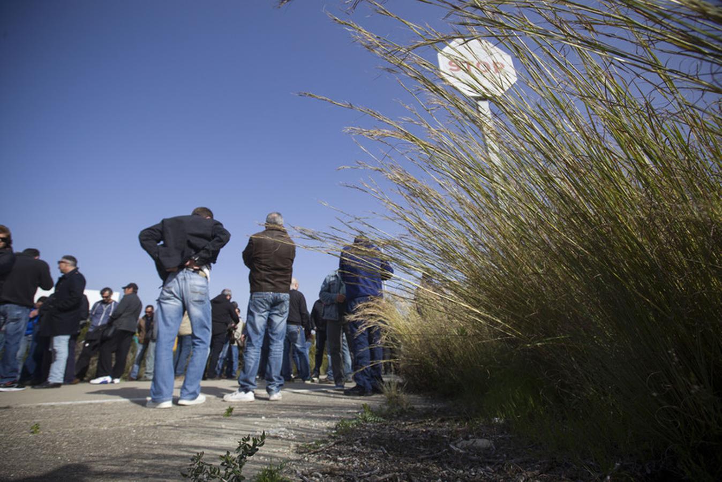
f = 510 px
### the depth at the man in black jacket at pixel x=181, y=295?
I'd estimate 452.1 cm.

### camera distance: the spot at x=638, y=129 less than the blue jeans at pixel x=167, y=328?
yes

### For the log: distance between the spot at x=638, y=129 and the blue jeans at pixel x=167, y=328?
Close to 388.9 cm.

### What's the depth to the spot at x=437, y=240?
Roughly 250.0 cm from the viewpoint.

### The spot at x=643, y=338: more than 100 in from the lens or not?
no

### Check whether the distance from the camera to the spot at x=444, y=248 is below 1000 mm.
no

